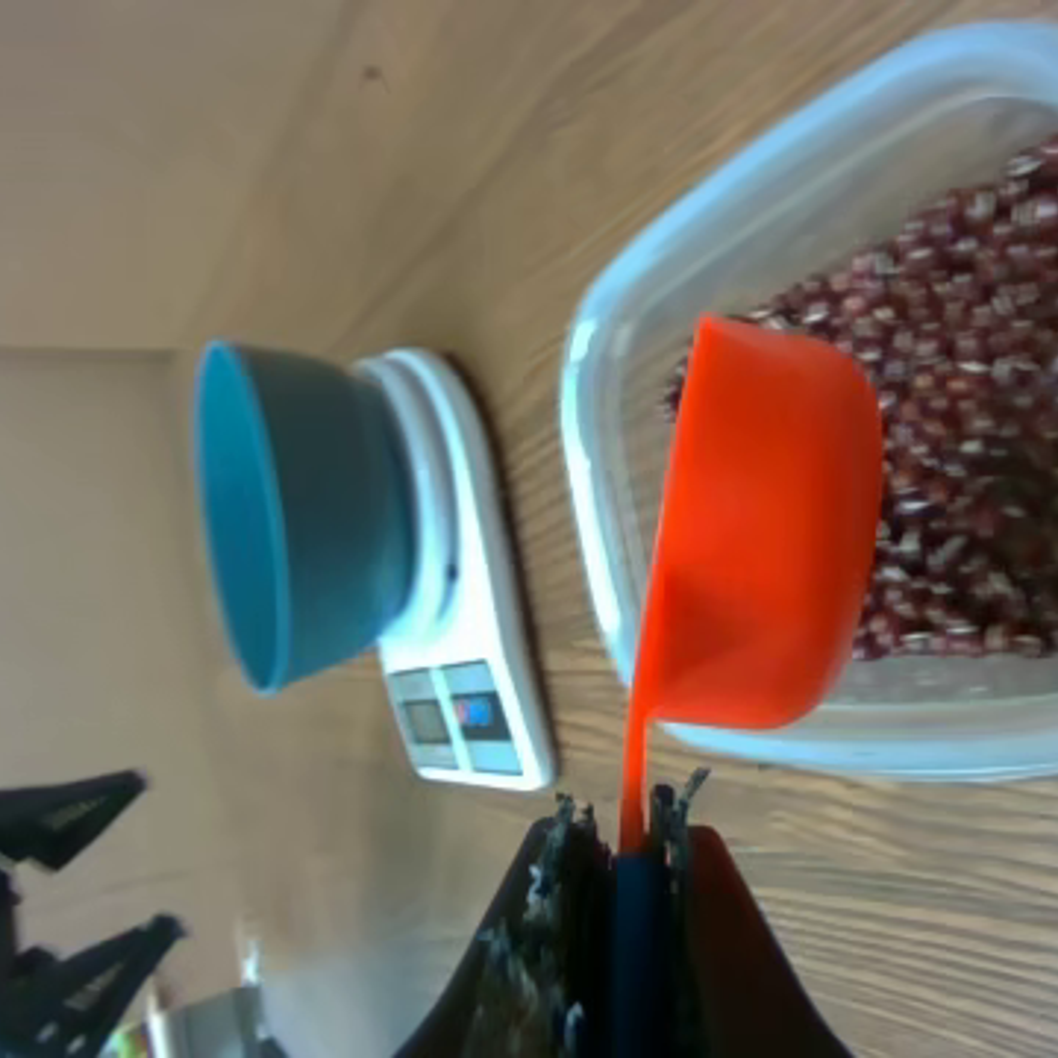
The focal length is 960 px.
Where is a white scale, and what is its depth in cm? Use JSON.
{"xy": [451, 645], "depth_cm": 45.6}
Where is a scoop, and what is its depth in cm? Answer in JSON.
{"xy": [753, 515], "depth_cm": 11.1}
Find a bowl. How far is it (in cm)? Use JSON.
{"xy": [915, 130], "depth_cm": 16.1}
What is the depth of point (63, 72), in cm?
55.5
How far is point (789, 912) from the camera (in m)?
0.31
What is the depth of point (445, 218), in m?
0.47
